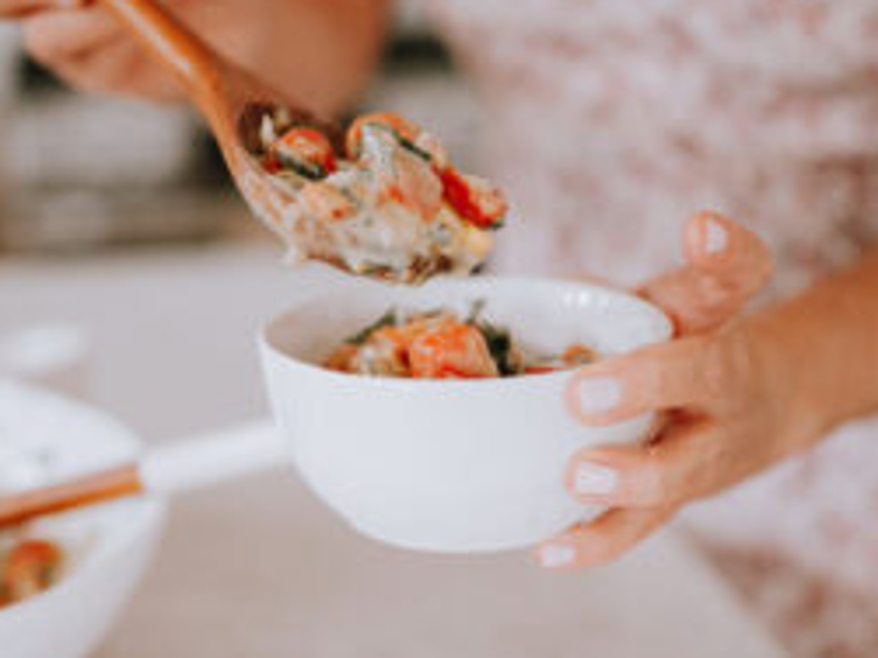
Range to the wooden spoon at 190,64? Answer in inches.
About 27.9 inches
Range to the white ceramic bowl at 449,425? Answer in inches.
About 23.0 inches
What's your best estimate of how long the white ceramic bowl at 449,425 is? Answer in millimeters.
About 124 millimeters
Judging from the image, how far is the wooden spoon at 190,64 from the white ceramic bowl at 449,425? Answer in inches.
About 8.1 inches
